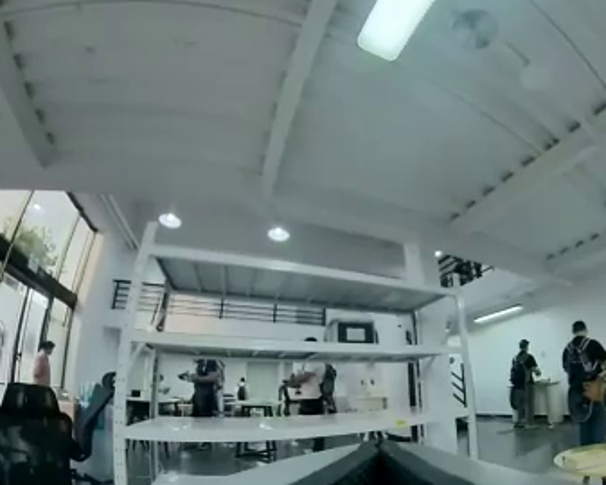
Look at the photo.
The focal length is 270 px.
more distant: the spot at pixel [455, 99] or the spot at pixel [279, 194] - The spot at pixel [279, 194]
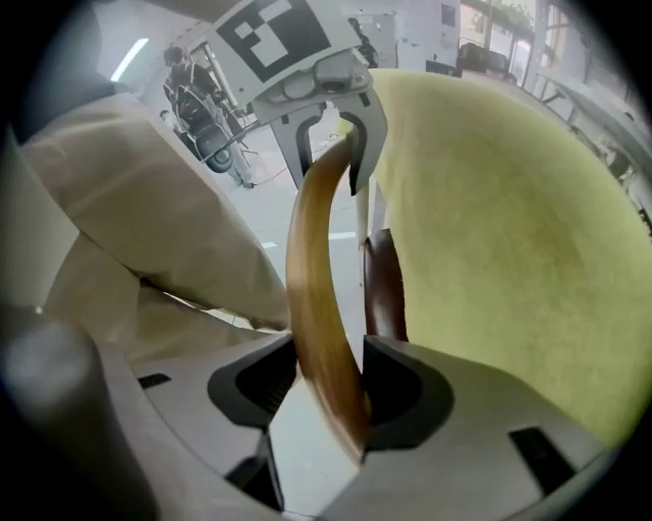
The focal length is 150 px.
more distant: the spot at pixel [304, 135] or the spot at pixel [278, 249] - The spot at pixel [278, 249]
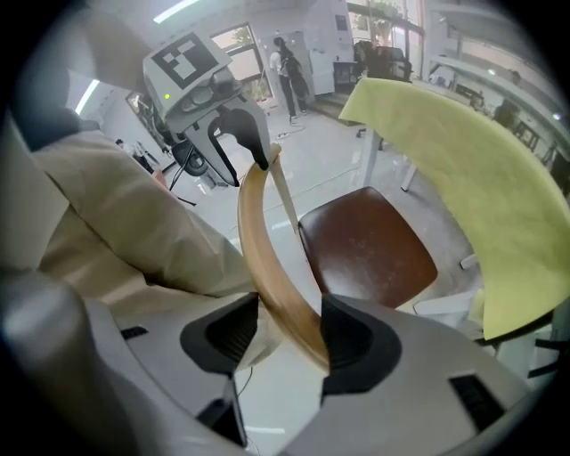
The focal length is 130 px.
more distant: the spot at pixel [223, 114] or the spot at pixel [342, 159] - The spot at pixel [342, 159]
